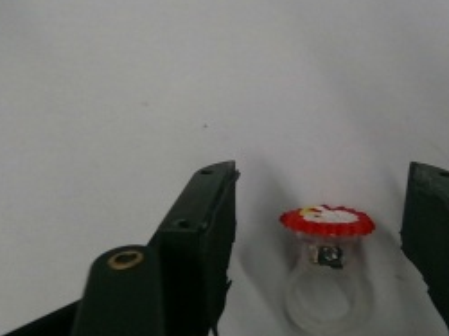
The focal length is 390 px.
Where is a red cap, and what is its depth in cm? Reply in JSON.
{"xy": [322, 220], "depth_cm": 9.8}
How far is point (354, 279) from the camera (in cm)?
10.8
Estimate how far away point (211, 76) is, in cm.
13.0
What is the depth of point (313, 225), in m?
0.096
